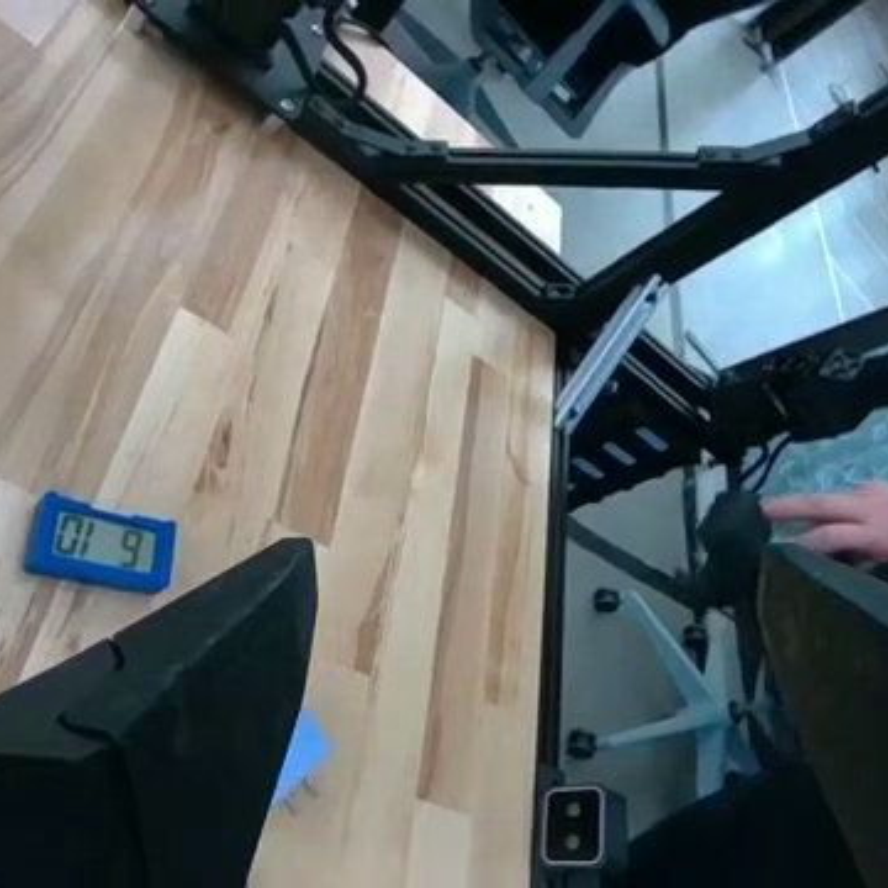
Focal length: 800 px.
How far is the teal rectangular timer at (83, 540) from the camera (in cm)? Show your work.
Physical size ≈ 6.2 cm
Endpoints: (33, 530), (171, 559)
Size in pixels = sqrt((171 - 33)^2 + (559 - 530)^2) = 141 px
Distance from the camera = focal length * physical size / size in pixels = 800 * 6.2 / 141 = 35.2 cm
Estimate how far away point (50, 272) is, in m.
0.415
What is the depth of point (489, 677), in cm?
52.1
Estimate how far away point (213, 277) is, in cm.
49.0
